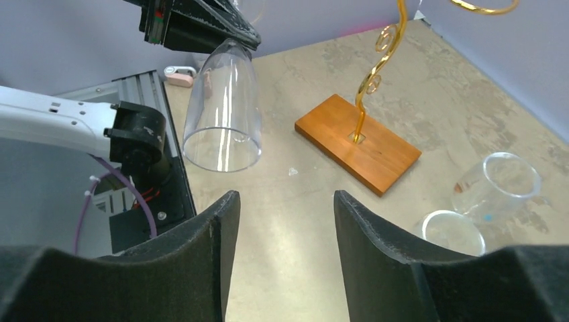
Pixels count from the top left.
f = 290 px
* **which nearer the surface at [437, 54] or the surface at [195, 299]:** The surface at [195, 299]
* **the surface at [335, 253] depth (from camera):** 45 centimeters
* **camera proximity the surface at [105, 92] vs the surface at [84, 139]:** The surface at [84, 139]
* **distance the surface at [495, 80] to the surface at [195, 299]:** 81 centimeters
* **est. distance the surface at [335, 253] to the surface at [135, 56]:** 59 centimeters
* **the surface at [495, 80] depth:** 67 centimeters
* **the surface at [135, 56] camera distance:** 63 centimeters
* **the surface at [105, 92] to the surface at [437, 54] dist:** 79 centimeters
